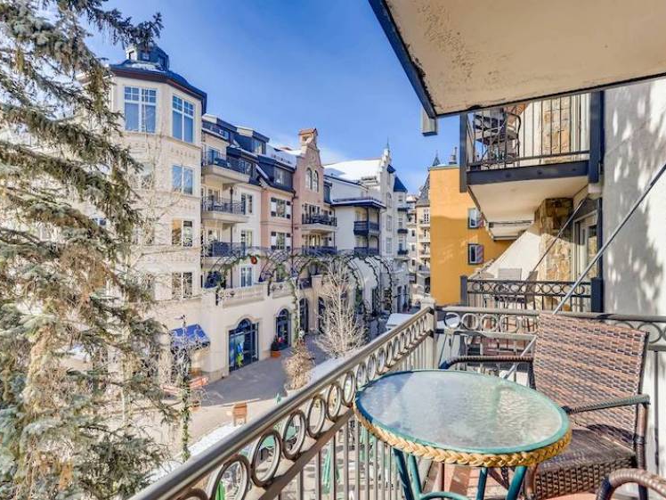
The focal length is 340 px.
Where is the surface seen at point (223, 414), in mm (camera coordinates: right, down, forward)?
(-3578, 5415, 11268)

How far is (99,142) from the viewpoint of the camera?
553 centimetres

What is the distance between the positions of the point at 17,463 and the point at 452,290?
14.7 metres

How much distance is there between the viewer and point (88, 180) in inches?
212

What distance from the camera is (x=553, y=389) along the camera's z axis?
7.66 ft

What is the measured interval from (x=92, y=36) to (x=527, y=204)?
27.9 ft

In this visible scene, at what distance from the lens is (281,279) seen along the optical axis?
751 inches

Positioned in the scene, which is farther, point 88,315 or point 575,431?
point 88,315

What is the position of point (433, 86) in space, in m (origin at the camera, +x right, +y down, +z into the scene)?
(0.65, -1.06, 2.23)

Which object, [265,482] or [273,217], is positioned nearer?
[265,482]

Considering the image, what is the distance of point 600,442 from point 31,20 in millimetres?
7434

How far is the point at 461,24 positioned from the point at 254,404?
1251 cm

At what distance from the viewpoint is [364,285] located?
2546 centimetres

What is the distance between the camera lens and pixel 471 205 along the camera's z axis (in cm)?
1553

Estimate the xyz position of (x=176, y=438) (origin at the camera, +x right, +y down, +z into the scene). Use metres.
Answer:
(-4.34, 5.25, 9.53)

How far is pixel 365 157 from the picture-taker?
34.0m

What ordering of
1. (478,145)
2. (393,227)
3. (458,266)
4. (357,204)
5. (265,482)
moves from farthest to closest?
(393,227) > (357,204) > (458,266) > (478,145) > (265,482)

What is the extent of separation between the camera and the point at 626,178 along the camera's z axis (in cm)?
420

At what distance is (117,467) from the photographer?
504cm

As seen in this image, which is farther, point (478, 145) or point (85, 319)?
point (478, 145)

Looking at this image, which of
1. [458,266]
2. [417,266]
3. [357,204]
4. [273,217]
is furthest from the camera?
[417,266]

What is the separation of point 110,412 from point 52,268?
3499 millimetres

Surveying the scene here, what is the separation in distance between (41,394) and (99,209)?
2.83m
